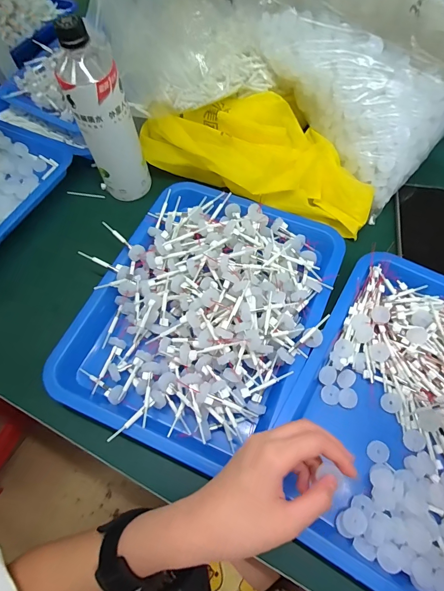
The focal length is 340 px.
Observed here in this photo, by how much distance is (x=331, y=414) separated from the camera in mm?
363

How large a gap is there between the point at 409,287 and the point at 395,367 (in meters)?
0.104

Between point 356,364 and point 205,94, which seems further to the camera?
point 205,94

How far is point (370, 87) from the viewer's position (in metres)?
0.424

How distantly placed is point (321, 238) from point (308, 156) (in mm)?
112

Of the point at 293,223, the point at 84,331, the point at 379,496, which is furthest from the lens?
the point at 293,223

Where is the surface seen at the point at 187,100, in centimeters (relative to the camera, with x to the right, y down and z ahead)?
(-4.4, -25.5, 45.9)

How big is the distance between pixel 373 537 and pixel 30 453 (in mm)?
1244

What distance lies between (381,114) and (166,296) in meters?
0.354

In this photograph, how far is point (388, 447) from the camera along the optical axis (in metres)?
0.340

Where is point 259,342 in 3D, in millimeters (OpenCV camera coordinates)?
(39, 50, 354)

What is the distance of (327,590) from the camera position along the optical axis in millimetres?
432

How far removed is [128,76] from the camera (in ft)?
1.504

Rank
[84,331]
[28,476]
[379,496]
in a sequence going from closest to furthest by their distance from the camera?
[379,496] < [84,331] < [28,476]

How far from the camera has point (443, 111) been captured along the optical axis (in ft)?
1.455

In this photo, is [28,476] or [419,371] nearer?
[419,371]

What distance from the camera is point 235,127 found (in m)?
0.464

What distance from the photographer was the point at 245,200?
18.47 inches

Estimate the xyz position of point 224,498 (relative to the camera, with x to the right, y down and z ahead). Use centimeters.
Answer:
(0.2, 14.7, 24.0)

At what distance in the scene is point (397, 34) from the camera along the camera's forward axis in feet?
1.498

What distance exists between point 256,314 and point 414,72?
1.224 ft

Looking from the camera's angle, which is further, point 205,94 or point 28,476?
point 28,476
